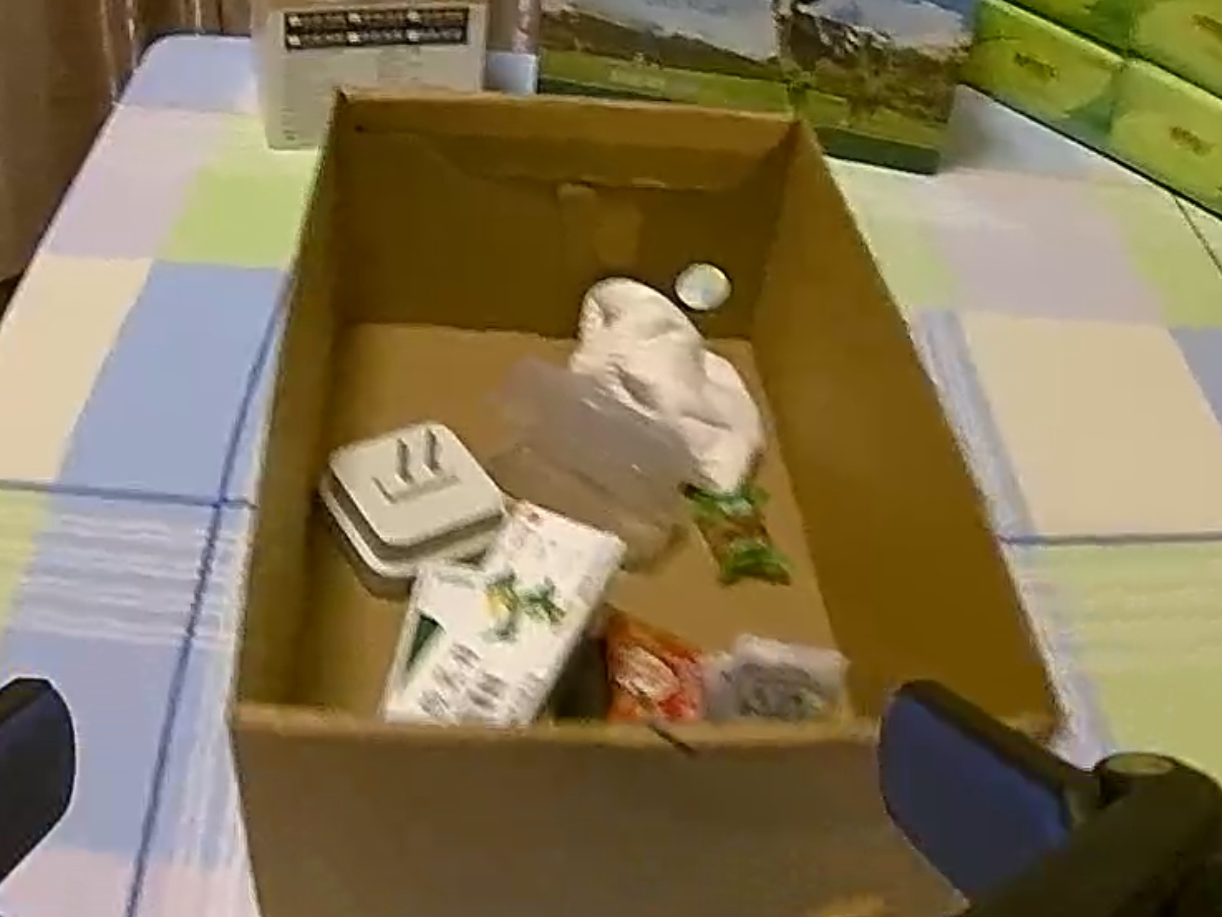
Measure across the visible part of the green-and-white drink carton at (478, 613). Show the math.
Real size ≈ 5.6 cm
Edge pixels: (421, 580), (566, 665)
Size in the image = √((566 − 421)² + (665 − 580)²) = 168 px
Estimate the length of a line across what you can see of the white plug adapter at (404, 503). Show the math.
Real size ≈ 6.2 cm
Edge pixels: (338, 533), (481, 469)
Size in the image = √((481 − 338)² + (533 − 469)²) = 157 px
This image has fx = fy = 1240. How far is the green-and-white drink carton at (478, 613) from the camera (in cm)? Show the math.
Depth = focal length × real size ÷ size in the image = 1240 × 5.6 ÷ 168 = 41.3 cm
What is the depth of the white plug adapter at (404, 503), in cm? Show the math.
Depth = focal length × real size ÷ size in the image = 1240 × 6.2 ÷ 157 = 49.0 cm
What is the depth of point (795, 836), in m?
0.309
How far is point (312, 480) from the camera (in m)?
0.489
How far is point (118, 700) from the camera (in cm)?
42.8
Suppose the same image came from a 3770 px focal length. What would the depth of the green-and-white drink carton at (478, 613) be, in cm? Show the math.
Depth = focal length × real size ÷ size in the image = 3770 × 5.6 ÷ 168 = 125.7 cm
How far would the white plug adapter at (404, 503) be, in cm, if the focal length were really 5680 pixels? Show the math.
Depth = focal length × real size ÷ size in the image = 5680 × 6.2 ÷ 157 = 224.3 cm
